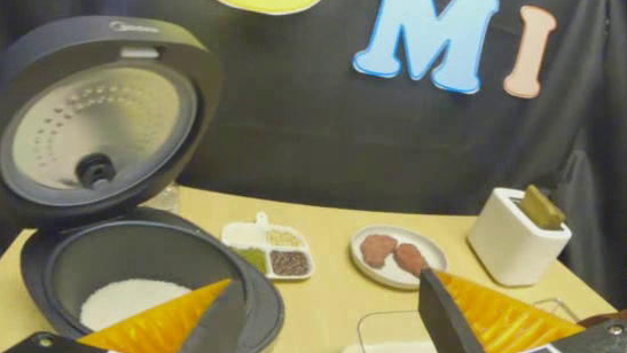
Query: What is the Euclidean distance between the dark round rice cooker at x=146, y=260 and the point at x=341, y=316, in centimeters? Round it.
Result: 32 cm
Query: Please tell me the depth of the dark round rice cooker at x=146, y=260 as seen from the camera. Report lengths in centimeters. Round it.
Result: 44 cm
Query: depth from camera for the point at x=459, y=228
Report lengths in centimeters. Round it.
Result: 96 cm
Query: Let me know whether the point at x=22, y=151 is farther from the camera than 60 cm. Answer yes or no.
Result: no
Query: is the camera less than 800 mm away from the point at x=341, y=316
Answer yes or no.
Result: yes
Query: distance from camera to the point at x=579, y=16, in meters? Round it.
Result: 0.88 m
